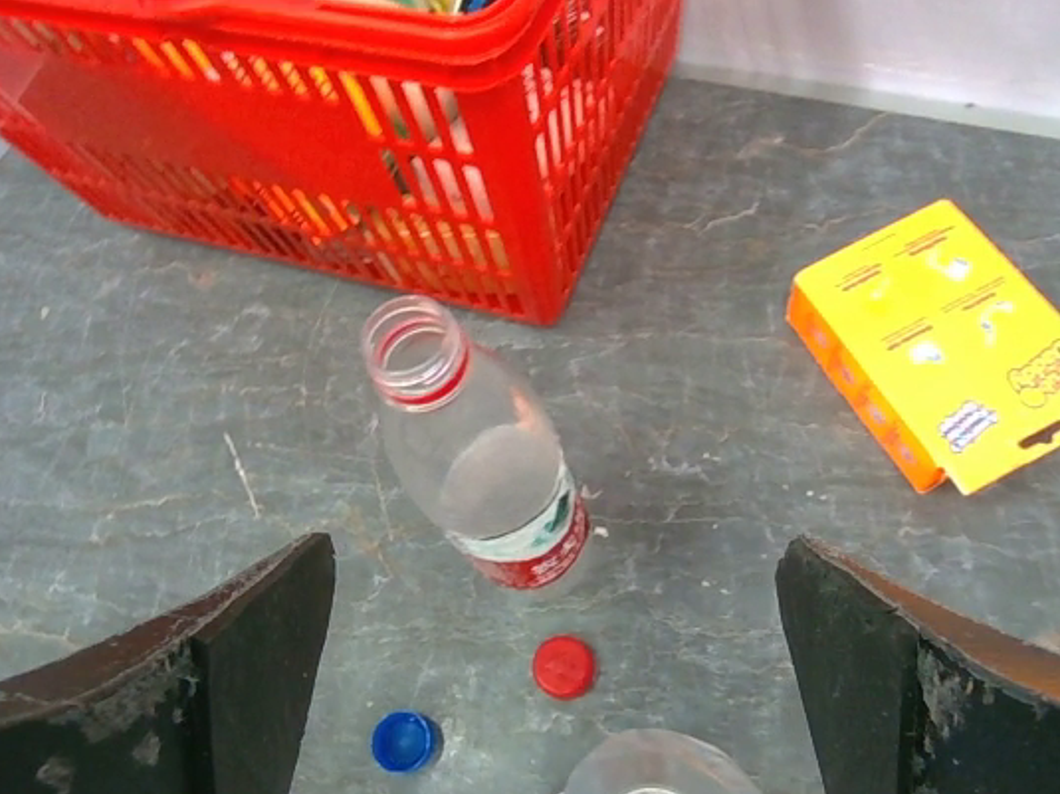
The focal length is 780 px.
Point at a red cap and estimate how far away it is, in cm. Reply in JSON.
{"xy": [561, 658], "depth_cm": 39.8}
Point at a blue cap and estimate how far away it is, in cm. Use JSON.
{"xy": [407, 737], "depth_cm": 40.1}
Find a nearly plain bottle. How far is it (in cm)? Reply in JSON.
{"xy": [474, 450], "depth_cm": 26.4}
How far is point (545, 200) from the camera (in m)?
0.383
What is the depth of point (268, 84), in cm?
34.1
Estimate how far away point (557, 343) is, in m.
0.491
